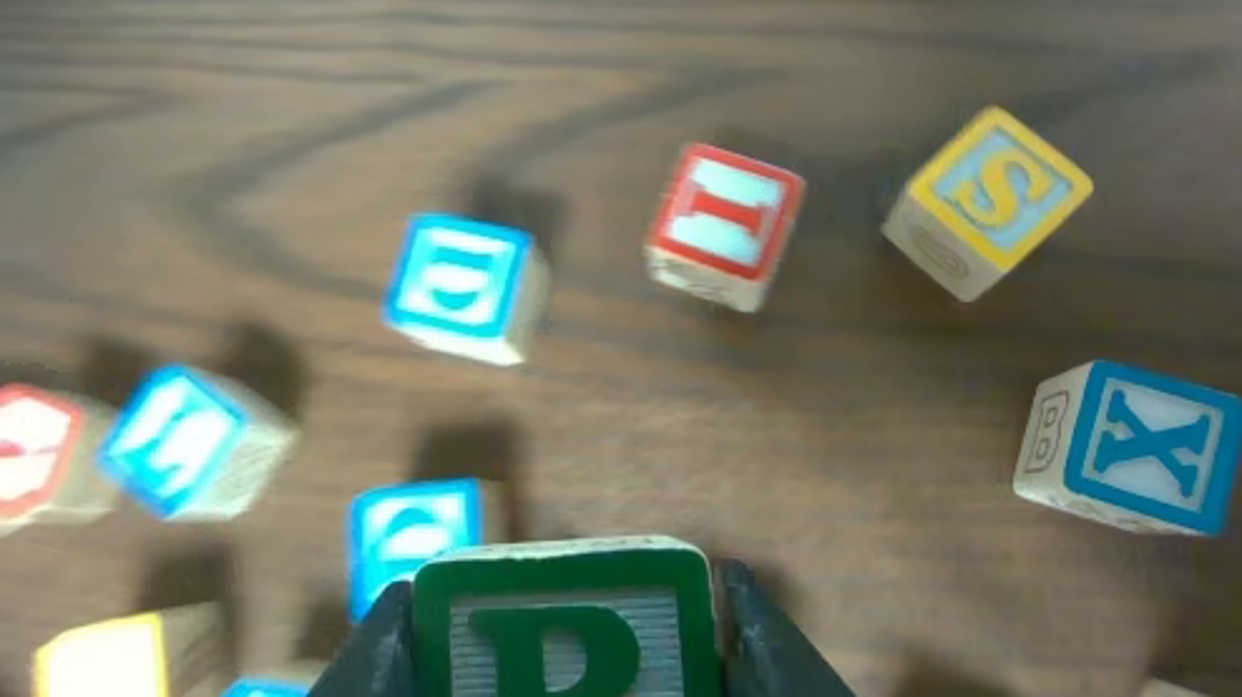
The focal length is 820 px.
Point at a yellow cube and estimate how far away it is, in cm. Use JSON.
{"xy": [996, 189], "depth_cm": 18.9}
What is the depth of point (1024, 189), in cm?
18.8
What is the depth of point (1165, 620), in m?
0.190
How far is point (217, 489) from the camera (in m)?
0.220
